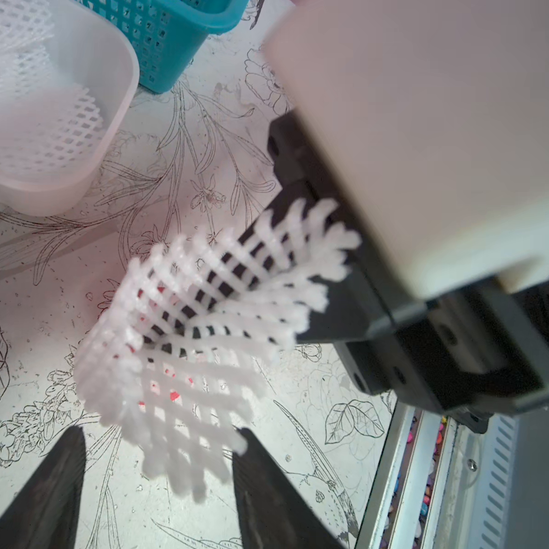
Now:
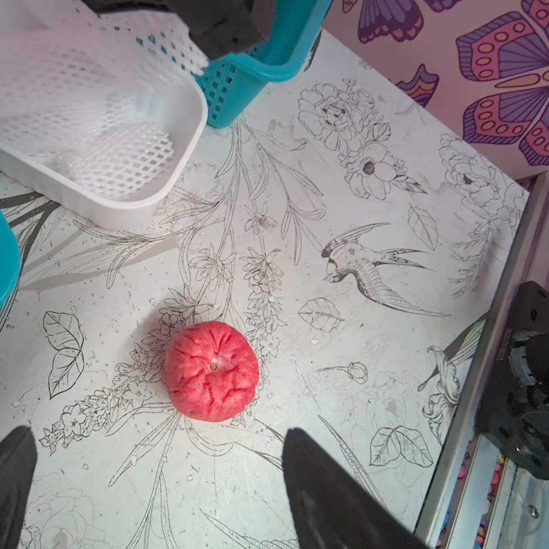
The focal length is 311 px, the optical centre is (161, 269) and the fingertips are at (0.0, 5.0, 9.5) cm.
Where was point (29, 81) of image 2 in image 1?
out of view
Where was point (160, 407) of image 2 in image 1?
[102, 415]
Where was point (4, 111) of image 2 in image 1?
out of view
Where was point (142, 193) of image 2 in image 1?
[67, 171]
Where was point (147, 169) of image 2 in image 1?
[70, 142]
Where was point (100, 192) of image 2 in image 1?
[11, 172]
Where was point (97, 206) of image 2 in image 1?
[7, 189]
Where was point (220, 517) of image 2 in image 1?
[174, 524]
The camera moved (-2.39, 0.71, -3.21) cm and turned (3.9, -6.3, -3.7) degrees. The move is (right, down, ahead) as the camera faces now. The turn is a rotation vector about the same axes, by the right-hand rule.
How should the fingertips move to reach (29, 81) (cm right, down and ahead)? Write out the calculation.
Same point in image 1: out of view, so can't triangulate
Depth by eye ≈ 23.6 cm
Right of the camera ≈ -10.0 cm
Down from the camera ≈ -13.4 cm
Offset = (right, down, depth) - fingertips = (-10.0, -13.4, 23.6) - (0.0, 5.0, 9.5) = (-10.0, -18.4, 14.1) cm
Between the fingers? no
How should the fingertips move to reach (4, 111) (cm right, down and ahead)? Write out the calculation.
Same point in image 1: out of view, so can't triangulate
Depth by eye ≈ 23.0 cm
Right of the camera ≈ -11.6 cm
Down from the camera ≈ -11.0 cm
Offset = (right, down, depth) - fingertips = (-11.6, -11.0, 23.0) - (0.0, 5.0, 9.5) = (-11.6, -16.0, 13.5) cm
Between the fingers? no
